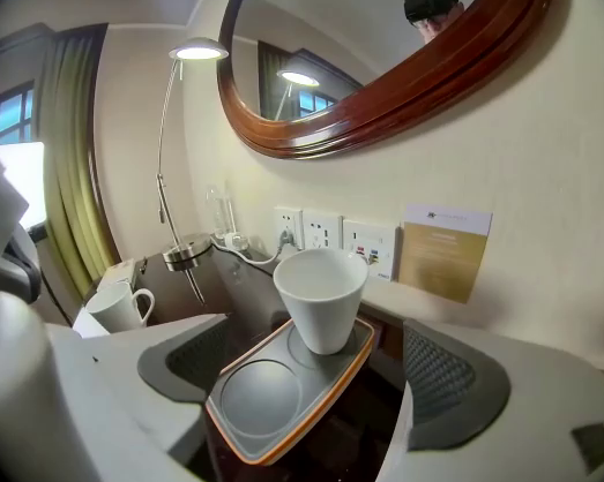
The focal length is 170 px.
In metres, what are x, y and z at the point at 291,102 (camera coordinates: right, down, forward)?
(-0.022, -0.244, 0.255)

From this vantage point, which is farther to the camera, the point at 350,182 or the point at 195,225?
the point at 195,225

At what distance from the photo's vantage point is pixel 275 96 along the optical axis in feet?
0.919

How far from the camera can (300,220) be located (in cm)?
34.7

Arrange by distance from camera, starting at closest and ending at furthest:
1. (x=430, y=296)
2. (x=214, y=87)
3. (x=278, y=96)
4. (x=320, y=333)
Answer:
(x=320, y=333)
(x=430, y=296)
(x=278, y=96)
(x=214, y=87)

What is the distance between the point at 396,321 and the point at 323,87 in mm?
371

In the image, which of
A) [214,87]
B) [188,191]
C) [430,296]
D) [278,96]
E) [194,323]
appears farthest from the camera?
[188,191]

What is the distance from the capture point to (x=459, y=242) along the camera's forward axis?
15.7 centimetres

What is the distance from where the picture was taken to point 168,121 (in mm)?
841

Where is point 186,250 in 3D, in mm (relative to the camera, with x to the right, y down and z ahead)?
(-370, 34, 509)

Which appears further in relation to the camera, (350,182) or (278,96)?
(278,96)

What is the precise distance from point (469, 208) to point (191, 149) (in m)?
1.250

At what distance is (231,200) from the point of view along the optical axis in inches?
23.70

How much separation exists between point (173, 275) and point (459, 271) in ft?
2.024

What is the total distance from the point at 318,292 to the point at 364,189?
0.505 feet

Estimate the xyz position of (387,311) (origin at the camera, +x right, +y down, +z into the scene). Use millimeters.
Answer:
(137, 117, 253)

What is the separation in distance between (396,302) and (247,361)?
0.222 m

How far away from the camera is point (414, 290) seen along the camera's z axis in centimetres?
21.5

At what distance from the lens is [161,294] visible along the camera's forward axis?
351 mm

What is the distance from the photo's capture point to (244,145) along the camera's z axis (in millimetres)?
436

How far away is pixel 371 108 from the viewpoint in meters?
0.161

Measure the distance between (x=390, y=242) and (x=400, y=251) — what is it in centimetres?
1.9
